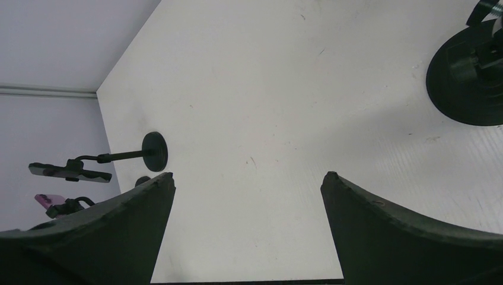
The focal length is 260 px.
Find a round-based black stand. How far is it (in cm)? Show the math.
Location: (467, 100)
Opposite edges: (464, 29), (464, 122)
Apparent size = 122 - 29 = 93 px
Physical size ≈ 10.1 cm
Depth = focal length * physical size / apparent size = 260 * 10.1 / 93 = 28.2 cm
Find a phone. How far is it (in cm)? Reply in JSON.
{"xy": [74, 174], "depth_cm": 53.6}
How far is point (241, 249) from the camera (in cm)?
53.9
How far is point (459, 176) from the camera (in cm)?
30.0
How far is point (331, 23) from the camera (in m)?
0.377
